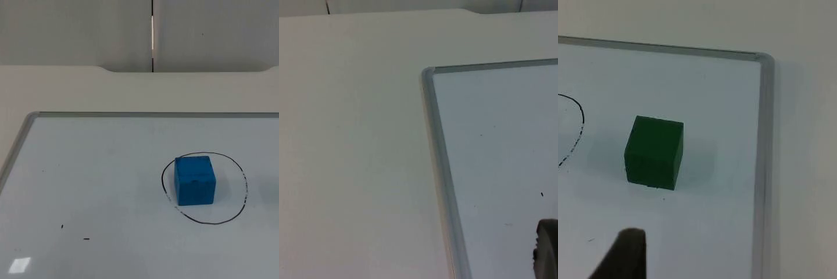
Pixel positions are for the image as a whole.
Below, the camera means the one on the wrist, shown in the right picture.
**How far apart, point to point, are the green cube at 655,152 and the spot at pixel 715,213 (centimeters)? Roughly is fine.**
8 centimeters

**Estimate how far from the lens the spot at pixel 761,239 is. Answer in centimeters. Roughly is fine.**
40 centimeters

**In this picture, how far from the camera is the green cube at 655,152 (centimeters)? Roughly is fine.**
40 centimeters

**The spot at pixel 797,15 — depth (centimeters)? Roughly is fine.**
65 centimeters

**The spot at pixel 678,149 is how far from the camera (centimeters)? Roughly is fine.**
41 centimeters

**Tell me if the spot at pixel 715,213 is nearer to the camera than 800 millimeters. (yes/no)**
Yes

